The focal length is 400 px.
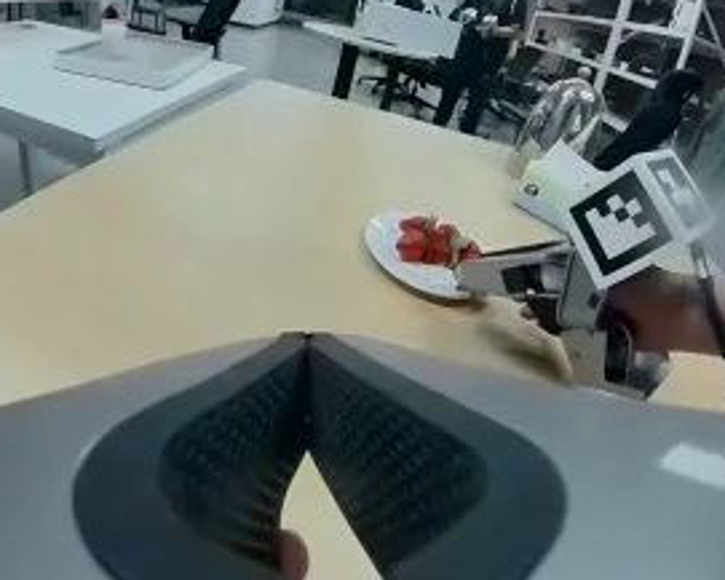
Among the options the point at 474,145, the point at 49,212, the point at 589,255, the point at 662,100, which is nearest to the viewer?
the point at 589,255

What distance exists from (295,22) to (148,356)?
5272 millimetres

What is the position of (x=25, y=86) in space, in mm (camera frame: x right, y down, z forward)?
(-572, -302, 475)

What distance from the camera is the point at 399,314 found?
0.381 meters

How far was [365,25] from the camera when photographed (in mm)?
2171

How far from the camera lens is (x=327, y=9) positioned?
161.03 inches

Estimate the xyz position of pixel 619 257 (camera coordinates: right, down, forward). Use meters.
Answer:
(0.165, -0.011, 0.249)

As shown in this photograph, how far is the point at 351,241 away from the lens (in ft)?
1.458

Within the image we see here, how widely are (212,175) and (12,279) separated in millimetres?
272

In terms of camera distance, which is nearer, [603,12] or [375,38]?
[375,38]

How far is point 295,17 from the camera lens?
4.156 m

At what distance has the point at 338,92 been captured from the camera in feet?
8.208

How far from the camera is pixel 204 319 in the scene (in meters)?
0.309

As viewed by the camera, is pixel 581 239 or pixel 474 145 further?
pixel 474 145

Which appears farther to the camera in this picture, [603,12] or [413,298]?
[603,12]

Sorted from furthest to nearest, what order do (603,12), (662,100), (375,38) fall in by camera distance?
1. (603,12)
2. (375,38)
3. (662,100)

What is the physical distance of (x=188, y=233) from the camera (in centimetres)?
37.4

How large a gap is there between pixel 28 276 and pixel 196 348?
0.501ft

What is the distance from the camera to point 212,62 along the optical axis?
2.820 feet

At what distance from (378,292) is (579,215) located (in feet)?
0.632

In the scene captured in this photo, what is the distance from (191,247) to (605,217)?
1.113 ft

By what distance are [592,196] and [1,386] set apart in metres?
0.402

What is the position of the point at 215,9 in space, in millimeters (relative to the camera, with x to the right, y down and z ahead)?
(-753, -1419, 1629)
